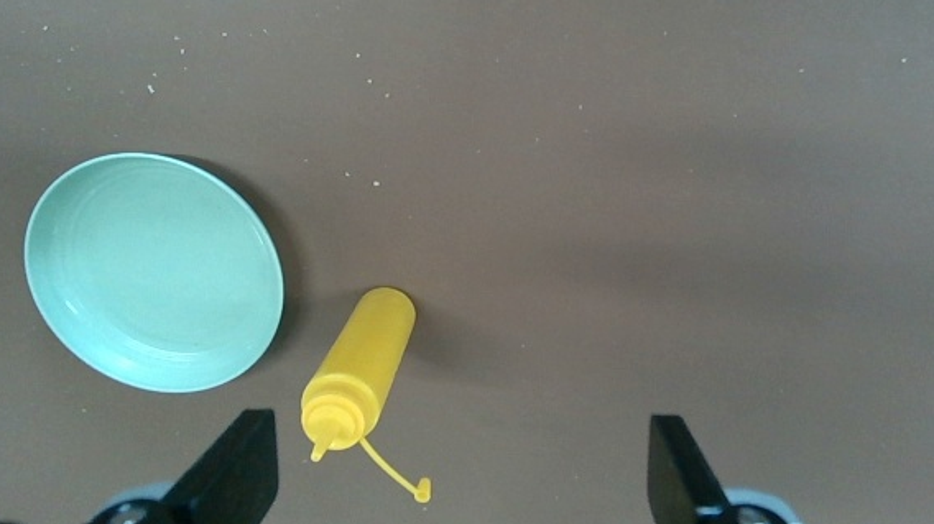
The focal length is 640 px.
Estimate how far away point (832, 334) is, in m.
0.509
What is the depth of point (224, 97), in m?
0.468
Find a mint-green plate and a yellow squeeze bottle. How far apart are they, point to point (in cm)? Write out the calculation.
Mint-green plate: at (153, 266), depth ~ 50.5 cm
Yellow squeeze bottle: at (344, 398), depth ~ 37.2 cm
Gap in the image plane ~ 19.8 cm
Depth gap = 50.5 - 37.2 = 13.3 cm
Distance = sqrt(gap in the image plane**2 + depth gap**2) = sqrt(19.8**2 + 13.3**2) = 23.9 cm
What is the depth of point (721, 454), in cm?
54.2
